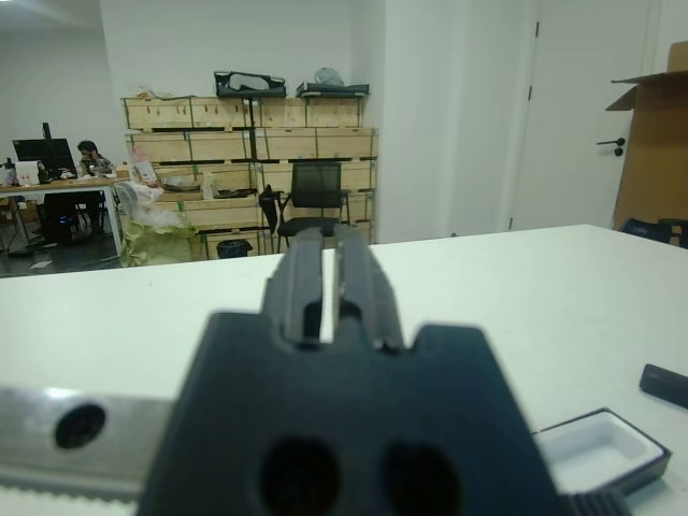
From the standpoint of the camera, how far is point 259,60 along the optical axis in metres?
2.880

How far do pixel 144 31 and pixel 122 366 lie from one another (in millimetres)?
3382

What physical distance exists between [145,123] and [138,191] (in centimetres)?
66.4

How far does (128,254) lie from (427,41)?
2792mm

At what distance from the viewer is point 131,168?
2.588 m

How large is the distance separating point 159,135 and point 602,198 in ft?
10.773

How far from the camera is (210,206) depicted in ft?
8.391

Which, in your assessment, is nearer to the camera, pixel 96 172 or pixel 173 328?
pixel 173 328

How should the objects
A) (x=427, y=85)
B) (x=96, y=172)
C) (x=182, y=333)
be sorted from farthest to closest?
(x=96, y=172) > (x=427, y=85) > (x=182, y=333)

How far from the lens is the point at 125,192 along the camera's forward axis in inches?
91.30

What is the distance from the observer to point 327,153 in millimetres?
2774

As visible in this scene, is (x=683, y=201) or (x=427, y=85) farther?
(x=427, y=85)

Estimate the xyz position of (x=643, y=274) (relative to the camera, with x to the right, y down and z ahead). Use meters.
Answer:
(0.549, 0.027, 0.535)

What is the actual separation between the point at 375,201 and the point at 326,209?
1.649 feet

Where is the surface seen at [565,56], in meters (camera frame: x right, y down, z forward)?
(1.727, -1.455, 2.228)

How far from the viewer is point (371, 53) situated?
265.6 cm

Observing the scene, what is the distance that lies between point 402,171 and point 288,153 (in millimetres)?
1010

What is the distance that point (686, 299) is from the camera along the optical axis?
441 mm

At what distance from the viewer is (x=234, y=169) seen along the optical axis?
2.707 metres

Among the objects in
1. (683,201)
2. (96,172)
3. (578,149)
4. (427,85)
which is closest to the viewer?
(683,201)

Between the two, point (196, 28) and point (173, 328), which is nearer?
point (173, 328)

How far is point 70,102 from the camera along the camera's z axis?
10.249 feet

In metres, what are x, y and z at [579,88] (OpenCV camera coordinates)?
(1.765, -1.182, 2.159)
